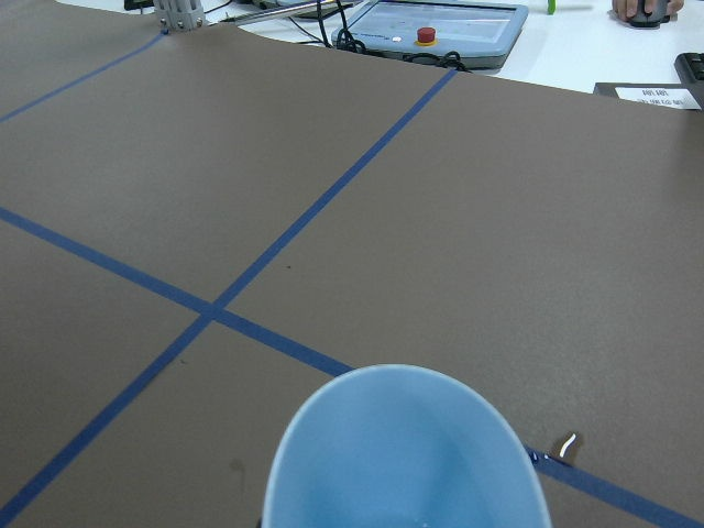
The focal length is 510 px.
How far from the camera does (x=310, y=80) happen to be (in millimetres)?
567

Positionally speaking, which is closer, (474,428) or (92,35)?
(474,428)

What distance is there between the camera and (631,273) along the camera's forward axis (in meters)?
0.332

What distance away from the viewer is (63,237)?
0.395 meters

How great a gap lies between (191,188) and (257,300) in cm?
15.1

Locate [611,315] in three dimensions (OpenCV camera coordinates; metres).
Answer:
(0.158, 0.032, 0.309)

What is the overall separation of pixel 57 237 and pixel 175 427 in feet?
0.697

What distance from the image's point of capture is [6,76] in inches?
24.97

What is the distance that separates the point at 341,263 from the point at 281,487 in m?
0.215

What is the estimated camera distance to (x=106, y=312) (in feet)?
1.101

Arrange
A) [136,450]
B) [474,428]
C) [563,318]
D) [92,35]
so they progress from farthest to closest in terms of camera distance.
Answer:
[92,35]
[563,318]
[136,450]
[474,428]

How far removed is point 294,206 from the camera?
406mm

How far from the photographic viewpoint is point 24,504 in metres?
0.248

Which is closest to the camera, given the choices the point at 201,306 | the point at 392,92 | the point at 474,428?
the point at 474,428

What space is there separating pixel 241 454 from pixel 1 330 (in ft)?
0.637

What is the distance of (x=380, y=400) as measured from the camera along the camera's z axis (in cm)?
17.3

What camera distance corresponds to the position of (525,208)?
0.386 metres

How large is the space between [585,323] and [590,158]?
0.184m

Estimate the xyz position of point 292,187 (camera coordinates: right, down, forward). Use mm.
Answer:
(-50, -62, 425)

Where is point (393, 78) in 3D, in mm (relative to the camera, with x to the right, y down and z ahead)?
(45, -202, 559)

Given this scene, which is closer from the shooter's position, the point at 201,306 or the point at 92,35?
the point at 201,306

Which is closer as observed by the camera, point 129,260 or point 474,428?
point 474,428

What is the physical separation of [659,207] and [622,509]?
23.9cm
